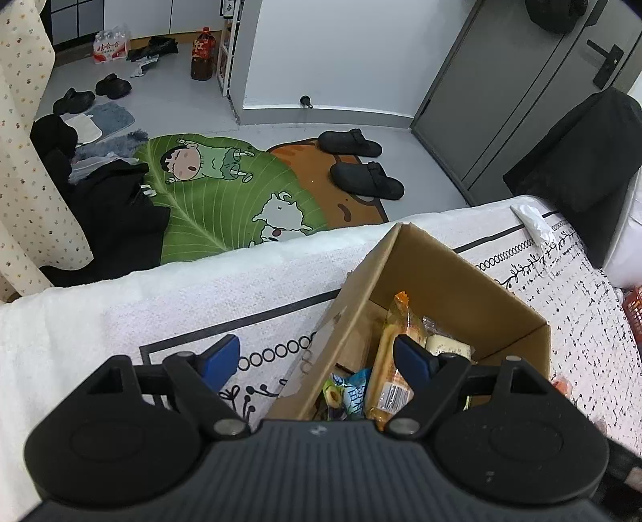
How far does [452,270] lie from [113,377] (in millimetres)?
211

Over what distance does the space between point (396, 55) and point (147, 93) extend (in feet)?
3.849

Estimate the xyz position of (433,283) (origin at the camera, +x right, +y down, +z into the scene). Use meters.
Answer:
(0.090, 0.011, 0.218)

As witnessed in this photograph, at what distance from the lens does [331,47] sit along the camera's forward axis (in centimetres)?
93.2

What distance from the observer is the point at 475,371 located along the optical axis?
87mm

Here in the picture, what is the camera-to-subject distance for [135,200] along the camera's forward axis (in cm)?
68.2

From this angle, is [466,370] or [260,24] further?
[260,24]

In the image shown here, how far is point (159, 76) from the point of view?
1192 mm

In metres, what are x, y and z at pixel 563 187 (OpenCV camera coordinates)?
(0.504, -0.166, 0.440)

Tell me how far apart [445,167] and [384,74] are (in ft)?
1.763

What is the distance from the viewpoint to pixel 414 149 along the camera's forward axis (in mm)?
1362

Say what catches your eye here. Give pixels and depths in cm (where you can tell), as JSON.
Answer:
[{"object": "orange basket", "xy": [633, 309]}, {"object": "orange-wrapped long snack", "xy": [391, 361]}, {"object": "blue packet", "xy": [355, 394], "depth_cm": 19.2}, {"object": "cardboard box", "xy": [474, 281], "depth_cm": 19.9}, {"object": "green mat", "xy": [216, 192], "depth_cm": 87.1}]

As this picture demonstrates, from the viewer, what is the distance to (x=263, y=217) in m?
0.865

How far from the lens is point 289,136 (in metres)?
1.125

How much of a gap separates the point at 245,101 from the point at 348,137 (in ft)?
1.438

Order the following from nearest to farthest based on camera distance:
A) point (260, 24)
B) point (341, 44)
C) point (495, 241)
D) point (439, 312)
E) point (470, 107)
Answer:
point (439, 312) < point (495, 241) < point (260, 24) < point (341, 44) < point (470, 107)

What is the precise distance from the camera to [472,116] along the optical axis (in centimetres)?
110.6

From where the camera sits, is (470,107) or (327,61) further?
(470,107)
